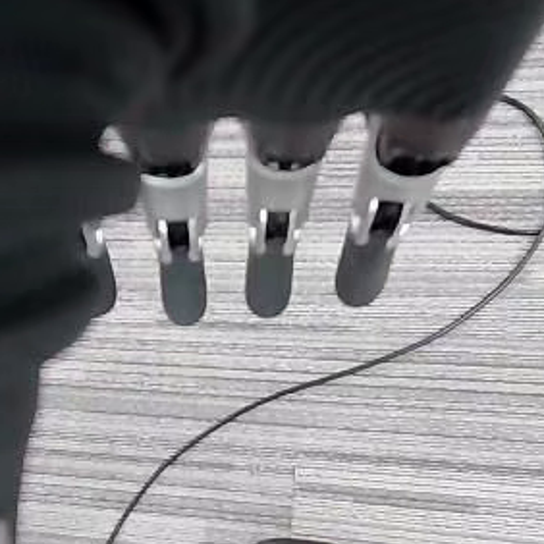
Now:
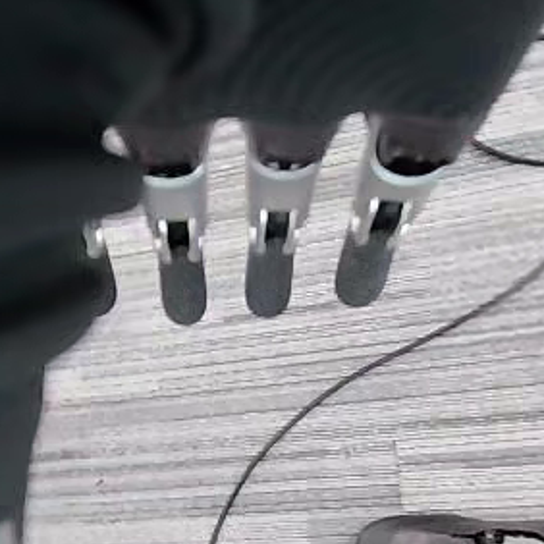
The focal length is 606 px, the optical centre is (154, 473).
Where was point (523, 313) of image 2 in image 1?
[429, 366]
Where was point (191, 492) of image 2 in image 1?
[102, 484]
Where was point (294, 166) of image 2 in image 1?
on the gripper
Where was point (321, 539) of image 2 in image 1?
out of view
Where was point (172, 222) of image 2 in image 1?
on the gripper
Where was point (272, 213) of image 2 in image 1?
on the gripper
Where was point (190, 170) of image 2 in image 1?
on the gripper
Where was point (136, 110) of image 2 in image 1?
on the gripper
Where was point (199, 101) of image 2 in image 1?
on the gripper
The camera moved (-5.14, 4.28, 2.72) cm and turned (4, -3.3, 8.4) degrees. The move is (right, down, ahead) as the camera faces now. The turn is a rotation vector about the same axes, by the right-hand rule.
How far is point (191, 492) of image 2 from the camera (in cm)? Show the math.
Same point in image 1: (102, 484)
Lens distortion: small
Corrected for the turn = (102, 484) rotated by (-4, 3.3, -8.4) degrees = (142, 531)
Shift in x = 142 − 191 = -49 px
Pixels from centre = 142 − 154 = -12 px
Depth = (focal length × move right − pixels from centre × move ahead) / shift = (606 × (-5.14) − (-12) × 2.72) / (-49) = (-3114.84 − (-32.64)) / (-49) = -3082.2 / (-49) = 62.9 cm
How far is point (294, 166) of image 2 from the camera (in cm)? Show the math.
Same point in image 1: it moves with the camera, so can't triangulate
Depth by eye ≈ 13.8 cm
